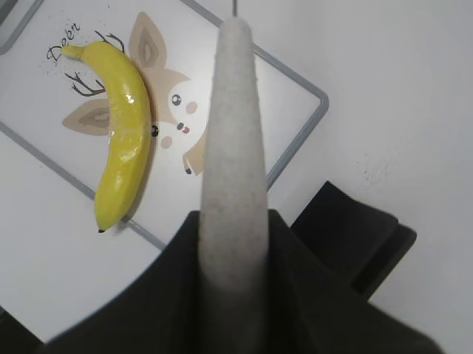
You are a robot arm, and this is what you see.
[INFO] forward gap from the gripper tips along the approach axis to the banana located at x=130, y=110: 23 centimetres
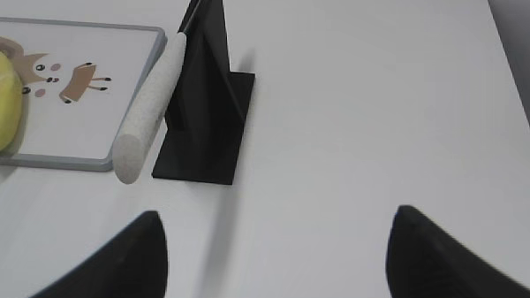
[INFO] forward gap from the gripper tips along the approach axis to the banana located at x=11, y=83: 34 centimetres
